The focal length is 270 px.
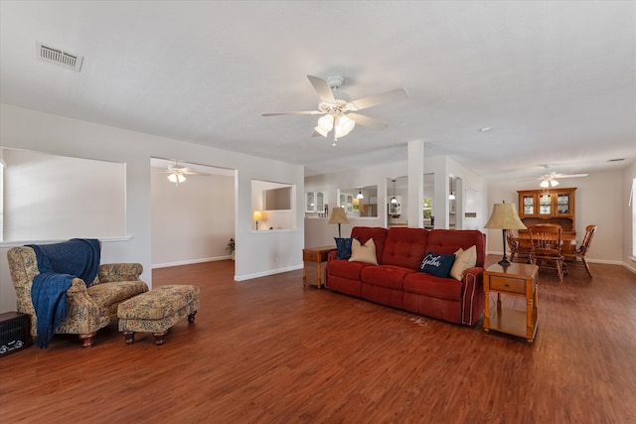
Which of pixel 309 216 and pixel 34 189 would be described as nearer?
pixel 34 189

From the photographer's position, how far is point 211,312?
3.56 meters

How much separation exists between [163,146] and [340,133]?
10.6 ft

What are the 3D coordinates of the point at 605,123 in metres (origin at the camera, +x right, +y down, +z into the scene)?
(3.88, -1.19, 3.64)

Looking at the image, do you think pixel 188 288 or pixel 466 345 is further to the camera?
pixel 188 288

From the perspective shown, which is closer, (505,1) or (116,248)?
(505,1)

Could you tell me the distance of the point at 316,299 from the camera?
410cm

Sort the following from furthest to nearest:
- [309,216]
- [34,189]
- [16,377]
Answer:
1. [309,216]
2. [34,189]
3. [16,377]

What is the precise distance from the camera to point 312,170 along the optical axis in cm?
735

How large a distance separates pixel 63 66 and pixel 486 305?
460 cm

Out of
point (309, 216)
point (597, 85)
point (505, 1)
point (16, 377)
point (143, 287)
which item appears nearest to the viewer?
point (505, 1)

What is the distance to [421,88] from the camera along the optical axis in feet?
8.89

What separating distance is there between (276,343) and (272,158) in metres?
4.07

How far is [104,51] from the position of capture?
6.84 feet

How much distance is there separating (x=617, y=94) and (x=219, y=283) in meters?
6.04

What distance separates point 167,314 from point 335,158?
14.2ft

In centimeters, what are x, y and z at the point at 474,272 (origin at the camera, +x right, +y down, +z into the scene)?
(180, 70, 310)

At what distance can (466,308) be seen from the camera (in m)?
3.02

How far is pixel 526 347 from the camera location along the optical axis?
8.45 ft

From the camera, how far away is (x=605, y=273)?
5.93 metres

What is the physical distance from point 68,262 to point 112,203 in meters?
3.12

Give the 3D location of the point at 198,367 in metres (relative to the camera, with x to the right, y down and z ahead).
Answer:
(-1.00, 1.30, 2.25)

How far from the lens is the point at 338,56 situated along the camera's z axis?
2.12 meters
